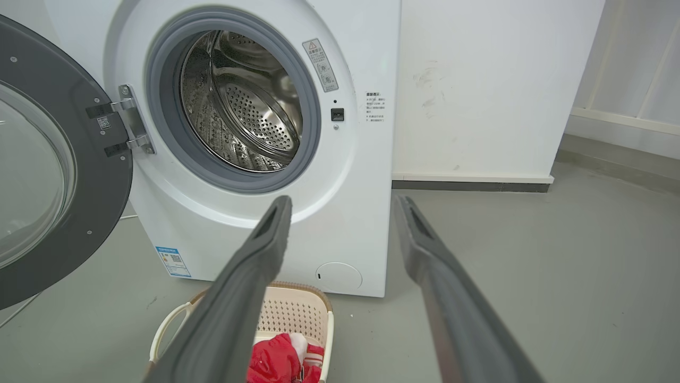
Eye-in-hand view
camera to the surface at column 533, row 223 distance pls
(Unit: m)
Roughly 0.910 meters

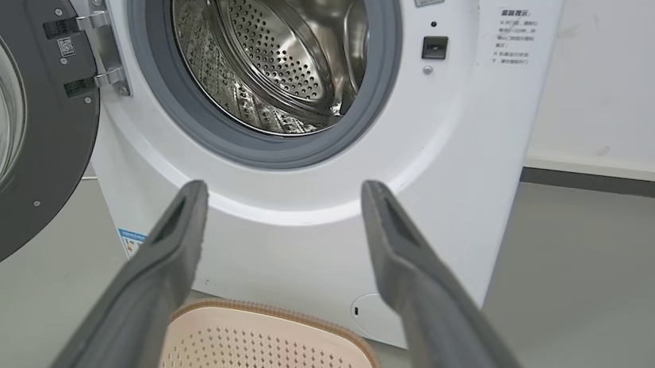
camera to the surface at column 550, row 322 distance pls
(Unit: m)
Roughly 0.710 meters

